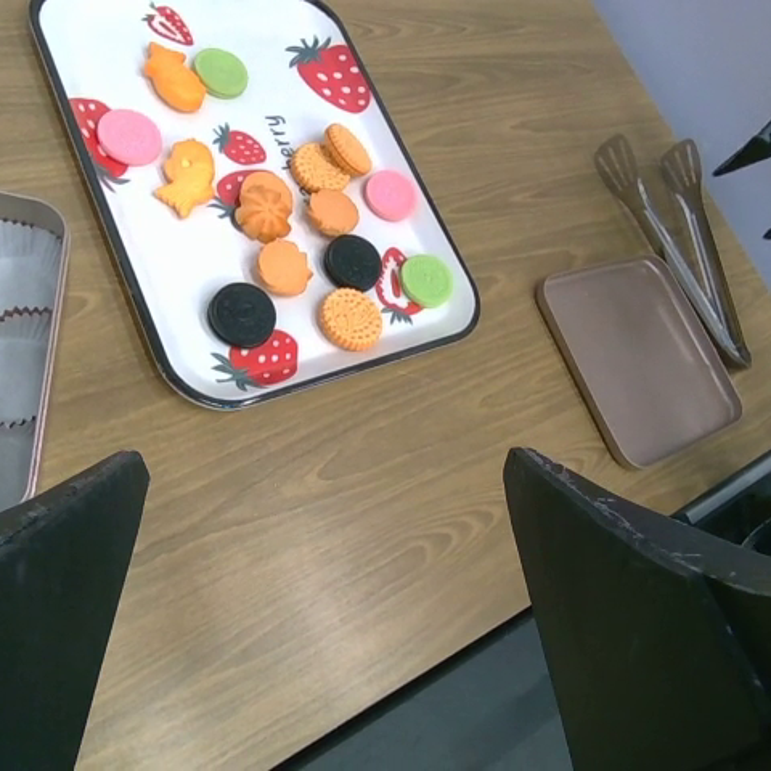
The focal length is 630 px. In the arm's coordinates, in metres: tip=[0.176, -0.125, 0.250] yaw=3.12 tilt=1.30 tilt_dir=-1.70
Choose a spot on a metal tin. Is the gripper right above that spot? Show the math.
Metal tin: at (55, 322)
Going straight down, the gripper lands at: (170, 577)
Gap right in the image: about -0.080 m
Gap up in the image: about 0.120 m
Image right, in the arm's axes = (cos(yaw), sin(yaw)) = (cos(3.12), sin(3.12)) = (-1.000, 0.022)
Image up, in the arm's axes = (-sin(yaw), cos(yaw)) = (-0.022, -1.000)
Move = gap right * image right + gap up * image up = -0.080 * (-1.000, 0.022) + 0.120 * (-0.022, -1.000) = (0.077, -0.122) m
Goal = tip + move = (0.176, -0.125) + (0.077, -0.122) = (0.253, -0.247) m
Length of the move = sqrt(0.077^2 + (-0.122)^2) = 0.144 m
Lined up (within 0.02 m)? 0.144 >= 0.02, so no
